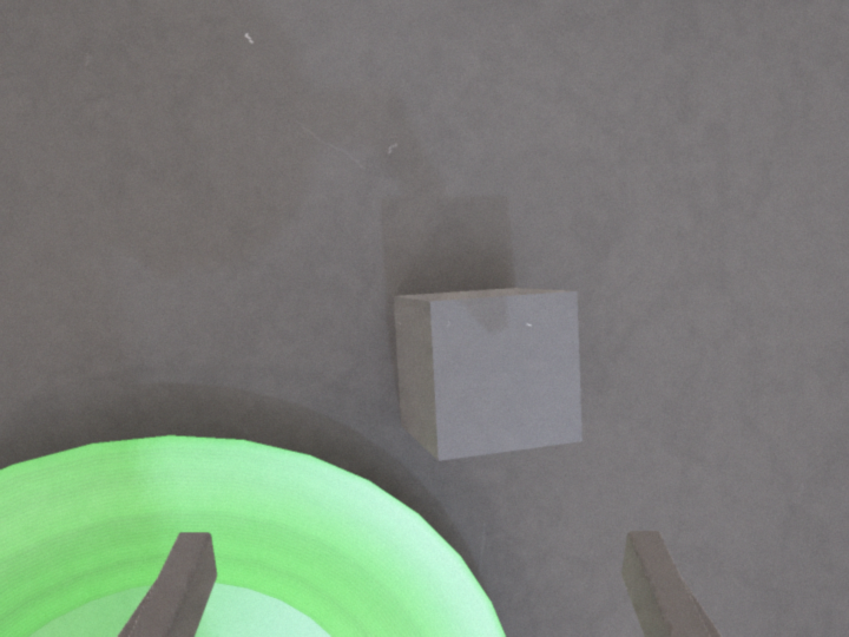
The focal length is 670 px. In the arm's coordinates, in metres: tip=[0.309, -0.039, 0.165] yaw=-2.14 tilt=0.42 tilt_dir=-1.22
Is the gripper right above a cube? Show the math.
Cube: at (488, 369)
Spot straight below the gripper: (345, 437)
Error right in the image ≈ 0.036 m
Error up in the image ≈ 0.030 m
Image right, in the arm's axes = (cos(yaw), sin(yaw)) = (cos(-2.14), sin(-2.14)) = (-0.539, -0.842)
Image up, in the arm's axes = (-sin(yaw), cos(yaw)) = (0.842, -0.539)
Move = error right × image right + error up × image up = 0.036 × (-0.539, -0.842) + 0.030 × (0.842, -0.539) = (0.006, -0.046) m
Goal = tip + move = (0.309, -0.039) + (0.006, -0.046) = (0.315, -0.085) m
Distance to move = √(0.006² + (-0.046)²) = 0.046 m
Lined up (within 0.02 m)? 0.046 ≥ 0.02, so no
